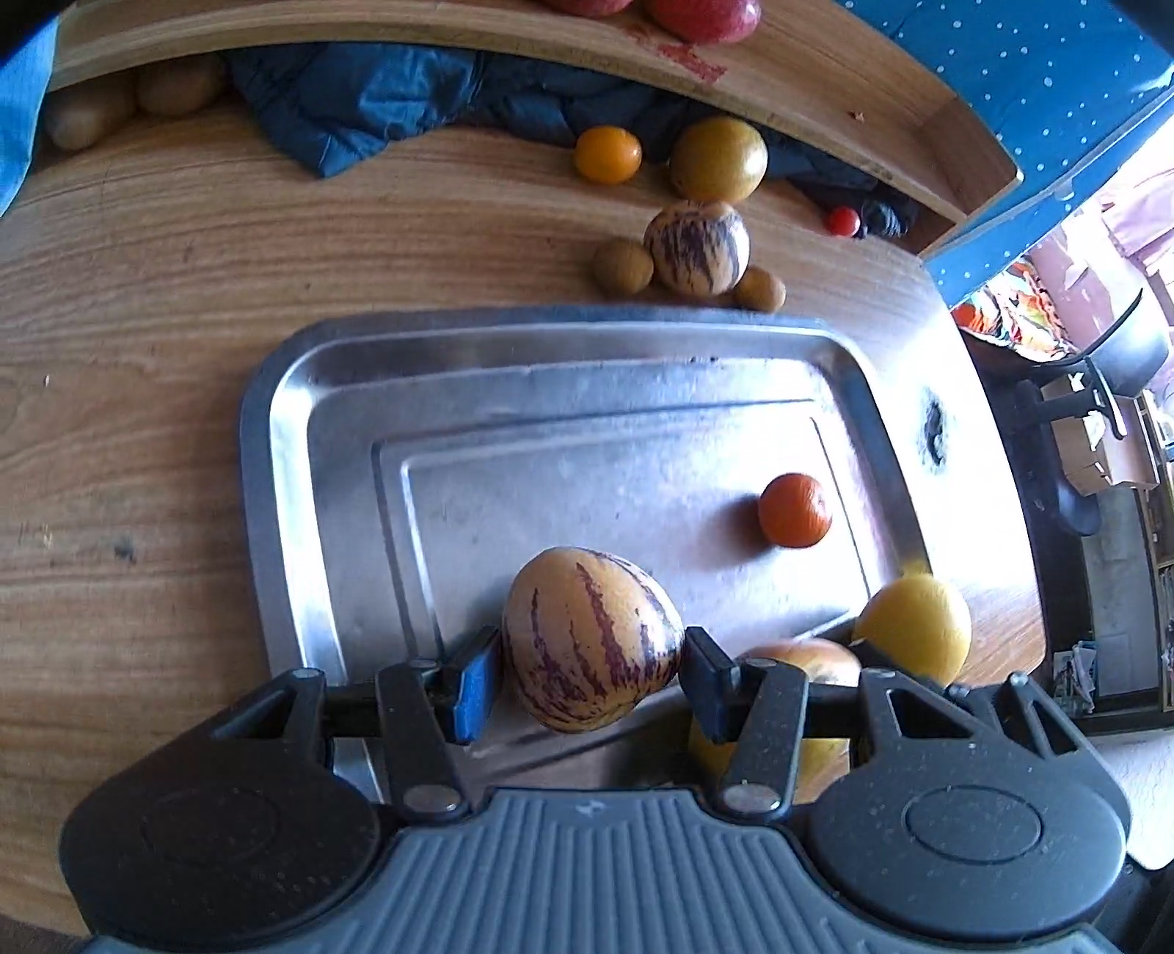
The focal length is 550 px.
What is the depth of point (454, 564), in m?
0.175
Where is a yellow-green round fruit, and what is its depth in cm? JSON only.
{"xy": [719, 157], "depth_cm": 24.2}
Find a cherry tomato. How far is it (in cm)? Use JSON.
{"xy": [841, 220], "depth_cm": 32.0}
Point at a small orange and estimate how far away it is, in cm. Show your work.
Pixel: (792, 505)
Endpoints: (781, 475), (805, 548)
Apparent size = √((805 - 781)² + (548 - 475)²) = 77 px
True size ≈ 3.2 cm
Distance = focal length · true size / apparent size = 550 · 3.2 / 77 = 22.9 cm
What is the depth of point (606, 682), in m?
0.124
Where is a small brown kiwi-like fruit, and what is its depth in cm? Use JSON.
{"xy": [621, 266], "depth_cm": 21.8}
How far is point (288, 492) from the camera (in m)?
0.153
